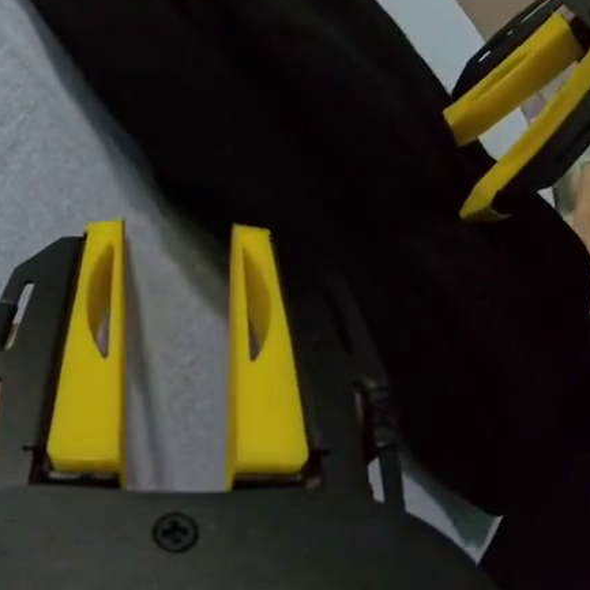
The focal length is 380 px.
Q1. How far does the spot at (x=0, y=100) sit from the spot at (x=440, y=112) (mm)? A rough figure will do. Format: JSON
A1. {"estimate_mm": 225}

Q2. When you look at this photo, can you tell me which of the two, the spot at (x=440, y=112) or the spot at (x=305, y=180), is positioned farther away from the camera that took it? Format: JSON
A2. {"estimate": "spot at (x=440, y=112)"}

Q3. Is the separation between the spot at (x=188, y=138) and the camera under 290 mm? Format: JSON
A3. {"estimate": true}

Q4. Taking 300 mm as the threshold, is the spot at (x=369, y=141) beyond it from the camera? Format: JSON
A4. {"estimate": false}

